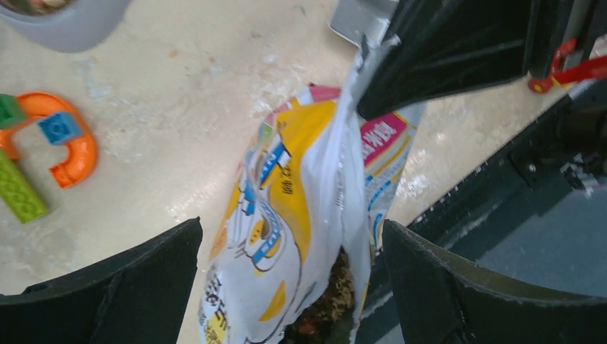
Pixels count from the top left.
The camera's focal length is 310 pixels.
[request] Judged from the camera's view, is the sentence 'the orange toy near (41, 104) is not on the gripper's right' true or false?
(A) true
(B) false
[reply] A
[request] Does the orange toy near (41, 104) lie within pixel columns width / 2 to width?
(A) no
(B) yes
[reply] A
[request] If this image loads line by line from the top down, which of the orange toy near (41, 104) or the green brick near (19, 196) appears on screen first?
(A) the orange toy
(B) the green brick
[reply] A
